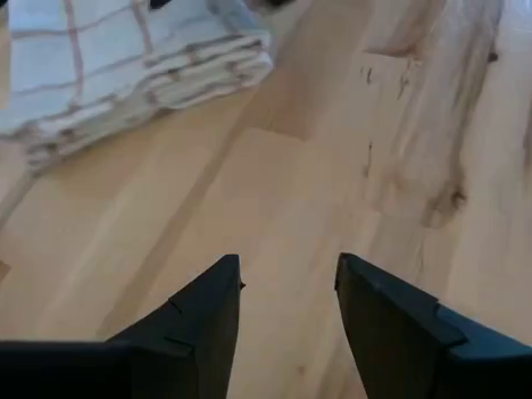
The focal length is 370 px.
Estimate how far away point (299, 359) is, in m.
0.163
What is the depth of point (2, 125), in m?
0.244
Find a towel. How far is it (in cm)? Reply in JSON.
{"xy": [116, 61], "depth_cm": 25.5}
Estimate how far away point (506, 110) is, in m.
0.205
